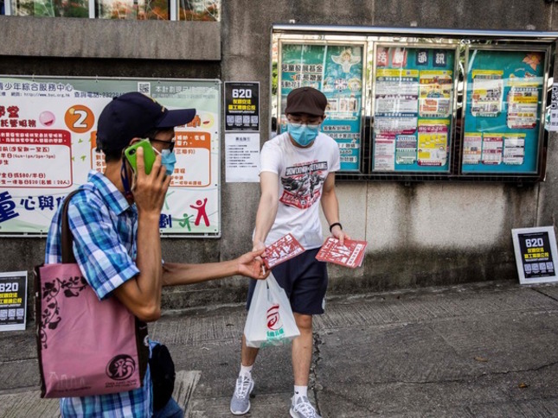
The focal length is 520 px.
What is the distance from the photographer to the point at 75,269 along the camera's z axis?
1.76m

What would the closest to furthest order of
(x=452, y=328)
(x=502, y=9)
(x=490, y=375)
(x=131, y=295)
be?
(x=131, y=295)
(x=490, y=375)
(x=452, y=328)
(x=502, y=9)

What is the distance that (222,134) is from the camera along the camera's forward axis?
5.69 meters

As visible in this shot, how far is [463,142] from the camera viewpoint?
600 centimetres

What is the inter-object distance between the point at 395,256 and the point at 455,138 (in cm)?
151

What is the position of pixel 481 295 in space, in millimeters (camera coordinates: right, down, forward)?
(2284, 981, 5890)

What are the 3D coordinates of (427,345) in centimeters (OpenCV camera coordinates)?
(132, 122, 464)

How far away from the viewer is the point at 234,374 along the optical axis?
14.0 feet

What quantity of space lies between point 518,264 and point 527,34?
2.63 metres

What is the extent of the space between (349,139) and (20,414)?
4093mm

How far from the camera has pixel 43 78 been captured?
5.48 metres

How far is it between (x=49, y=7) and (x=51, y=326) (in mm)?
4889

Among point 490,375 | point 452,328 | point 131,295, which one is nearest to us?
point 131,295

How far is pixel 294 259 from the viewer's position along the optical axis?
3522 mm

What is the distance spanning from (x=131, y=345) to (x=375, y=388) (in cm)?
261

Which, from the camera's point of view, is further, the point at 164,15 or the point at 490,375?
the point at 164,15

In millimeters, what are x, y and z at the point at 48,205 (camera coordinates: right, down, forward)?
(-2460, -42, 5648)

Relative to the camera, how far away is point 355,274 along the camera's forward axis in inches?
240

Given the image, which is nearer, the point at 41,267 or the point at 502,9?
the point at 41,267

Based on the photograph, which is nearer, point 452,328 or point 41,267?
point 41,267

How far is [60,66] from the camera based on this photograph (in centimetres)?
551

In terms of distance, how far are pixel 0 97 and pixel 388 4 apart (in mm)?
4238

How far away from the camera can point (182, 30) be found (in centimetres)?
548
